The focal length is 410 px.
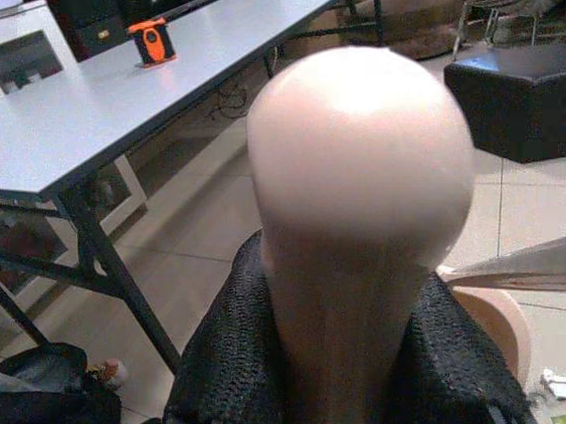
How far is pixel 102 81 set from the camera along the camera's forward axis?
861 mm

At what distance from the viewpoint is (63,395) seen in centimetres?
77.2

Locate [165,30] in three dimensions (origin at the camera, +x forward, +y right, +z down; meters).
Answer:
(0.870, -0.247, -0.380)

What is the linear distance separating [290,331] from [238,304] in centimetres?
1.1

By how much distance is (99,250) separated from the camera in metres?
0.584

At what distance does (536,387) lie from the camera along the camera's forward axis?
2.619ft

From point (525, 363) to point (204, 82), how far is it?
609mm

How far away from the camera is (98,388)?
93.1cm

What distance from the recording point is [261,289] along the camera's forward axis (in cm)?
6.6

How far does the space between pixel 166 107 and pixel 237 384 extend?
0.603 meters

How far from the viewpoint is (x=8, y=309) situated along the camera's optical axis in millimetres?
1002

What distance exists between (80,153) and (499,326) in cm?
57.3

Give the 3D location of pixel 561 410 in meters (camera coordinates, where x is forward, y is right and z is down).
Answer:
(0.754, 0.523, 0.373)

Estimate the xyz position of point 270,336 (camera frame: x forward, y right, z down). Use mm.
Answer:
(61, -2, 19)

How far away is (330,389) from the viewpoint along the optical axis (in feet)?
0.204

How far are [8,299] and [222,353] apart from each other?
3.834 ft

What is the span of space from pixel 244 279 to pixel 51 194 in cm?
47.9

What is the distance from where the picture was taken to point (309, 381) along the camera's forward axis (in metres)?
0.063
